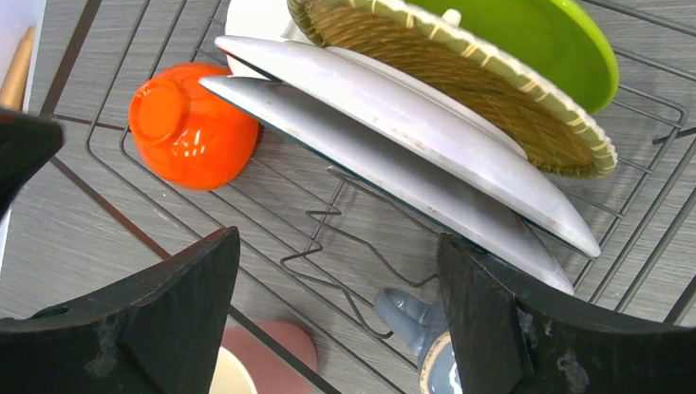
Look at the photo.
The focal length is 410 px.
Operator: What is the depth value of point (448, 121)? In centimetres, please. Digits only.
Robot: 12.3
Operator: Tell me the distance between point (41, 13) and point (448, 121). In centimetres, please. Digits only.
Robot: 59.9
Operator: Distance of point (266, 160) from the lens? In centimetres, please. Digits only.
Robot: 36.6
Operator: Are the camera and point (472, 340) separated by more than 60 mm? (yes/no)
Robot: yes
